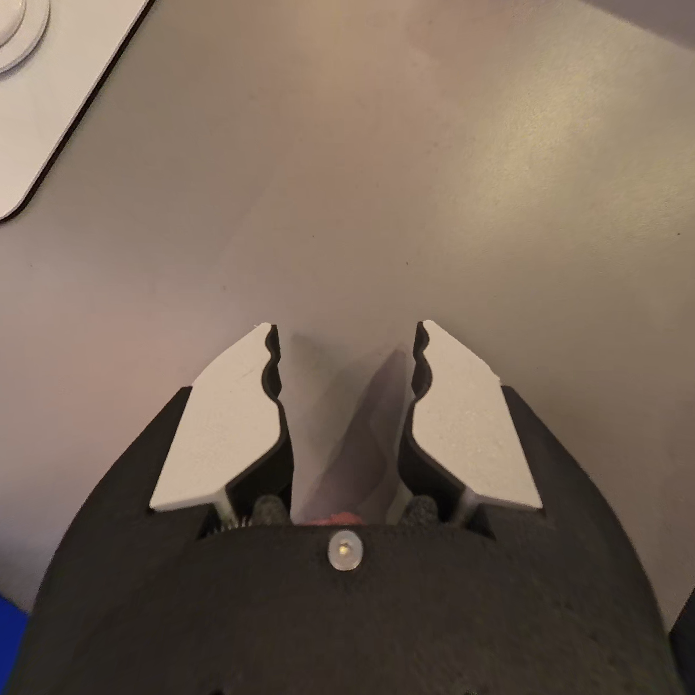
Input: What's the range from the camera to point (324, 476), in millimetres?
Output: 152
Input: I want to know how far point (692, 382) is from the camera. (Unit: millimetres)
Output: 145
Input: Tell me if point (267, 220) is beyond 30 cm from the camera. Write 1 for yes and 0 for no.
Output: 0
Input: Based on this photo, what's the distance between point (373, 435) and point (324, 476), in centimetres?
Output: 3.3
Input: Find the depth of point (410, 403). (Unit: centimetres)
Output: 15.2
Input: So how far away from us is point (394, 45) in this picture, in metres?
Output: 0.168
